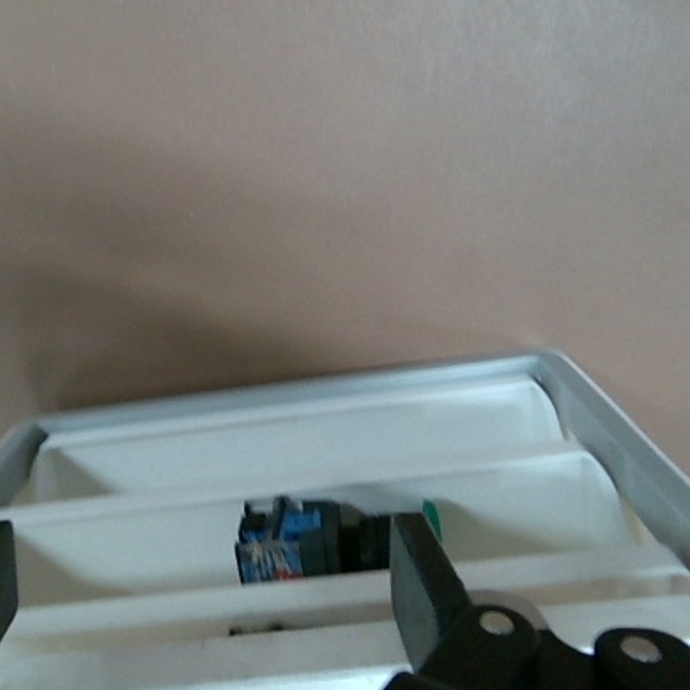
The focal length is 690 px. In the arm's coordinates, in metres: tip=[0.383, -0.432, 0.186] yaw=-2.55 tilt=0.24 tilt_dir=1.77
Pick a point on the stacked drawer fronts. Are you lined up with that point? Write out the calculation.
Stacked drawer fronts: at (298, 459)
Where the gripper would land: (263, 285)
Offset right in the image: about 0.019 m
Offset up in the image: about -0.078 m
Image right, in the arm's axes = (cos(yaw), sin(yaw)) = (cos(-2.55), sin(-2.55)) = (-0.830, -0.558)
Image up, in the arm's axes = (-sin(yaw), cos(yaw)) = (0.558, -0.830)
Move = offset right * image right + offset up * image up = 0.019 * (-0.830, -0.558) + (-0.078) * (0.558, -0.830) = (-0.059, 0.054) m
New position = tip + move = (0.383, -0.432) + (-0.059, 0.054) = (0.324, -0.378) m
Distance to move = sqrt((-0.059)^2 + 0.054^2) = 0.080 m
Lined up (within 0.02 m)? 0.080 >= 0.02, so no
